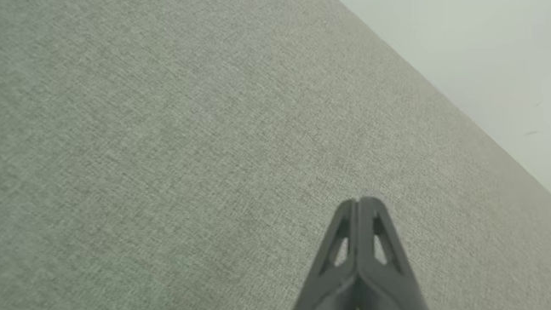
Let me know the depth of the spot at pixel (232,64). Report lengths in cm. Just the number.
24.9
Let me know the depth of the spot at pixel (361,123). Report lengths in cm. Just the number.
27.7
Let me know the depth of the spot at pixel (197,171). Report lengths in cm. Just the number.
19.3
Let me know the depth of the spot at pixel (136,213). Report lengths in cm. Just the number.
17.0
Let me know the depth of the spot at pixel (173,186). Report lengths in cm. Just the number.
18.3
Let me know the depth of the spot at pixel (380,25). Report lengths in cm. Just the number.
58.9
